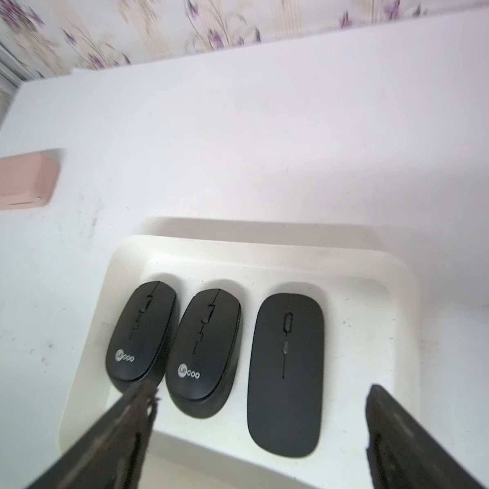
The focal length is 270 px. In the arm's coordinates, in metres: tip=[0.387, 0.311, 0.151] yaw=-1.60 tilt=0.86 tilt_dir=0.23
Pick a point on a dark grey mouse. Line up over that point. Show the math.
Dark grey mouse: pixel (138, 347)
Spot straight below the gripper: (300, 375)
Offset right in the picture ≈ -0.142 m
Offset up in the picture ≈ 0.018 m
Picture right, in the arm's axes = (cos(yaw), sin(yaw)) = (cos(-1.60), sin(-1.60)) = (-0.029, -1.000)
Picture up, in the arm's axes = (-sin(yaw), cos(yaw)) = (1.000, -0.029)
Move = offset right · picture right + offset up · picture up = -0.142 · (-0.029, -1.000) + 0.018 · (1.000, -0.029) = (0.022, 0.141) m
Goal = tip + move = (0.387, 0.311) + (0.022, 0.141) = (0.409, 0.452) m
Distance to move = √(0.022² + 0.141²) = 0.143 m
Lined up to begin with (within 0.02 m)? 0.143 ≥ 0.02, so no
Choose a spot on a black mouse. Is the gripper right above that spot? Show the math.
Black mouse: pixel (287, 347)
Spot straight below the gripper: (300, 375)
Offset right in the picture ≈ -0.009 m
Offset up in the picture ≈ 0.019 m
Picture right, in the arm's axes = (cos(yaw), sin(yaw)) = (cos(-1.60), sin(-1.60)) = (-0.029, -1.000)
Picture up, in the arm's axes = (-sin(yaw), cos(yaw)) = (1.000, -0.029)
Move = offset right · picture right + offset up · picture up = -0.009 · (-0.029, -1.000) + 0.019 · (1.000, -0.029) = (0.019, 0.008) m
Goal = tip + move = (0.387, 0.311) + (0.019, 0.008) = (0.406, 0.319) m
Distance to move = √(0.019² + 0.008²) = 0.021 m
Lined up (within 0.02 m)? 0.021 ≥ 0.02, so no
